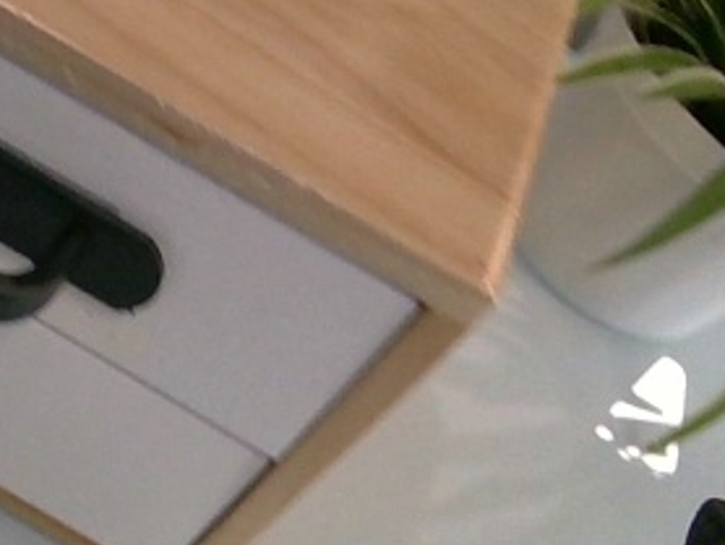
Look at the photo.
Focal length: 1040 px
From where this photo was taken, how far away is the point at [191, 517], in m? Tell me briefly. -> The distance between the lens and the point at [191, 517] is 0.321 meters.
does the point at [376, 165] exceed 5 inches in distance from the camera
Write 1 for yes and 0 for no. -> 1
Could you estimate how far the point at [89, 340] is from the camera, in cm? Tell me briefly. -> The point at [89, 340] has a depth from the camera of 27.4 centimeters.
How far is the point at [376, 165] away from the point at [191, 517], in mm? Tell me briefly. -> Straight-line distance, the point at [376, 165] to the point at [191, 517]: 144 millimeters.
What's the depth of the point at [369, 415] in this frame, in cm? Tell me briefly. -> The estimated depth of the point at [369, 415] from the camera is 26.2 centimeters.
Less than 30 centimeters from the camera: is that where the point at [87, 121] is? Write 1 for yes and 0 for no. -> 1
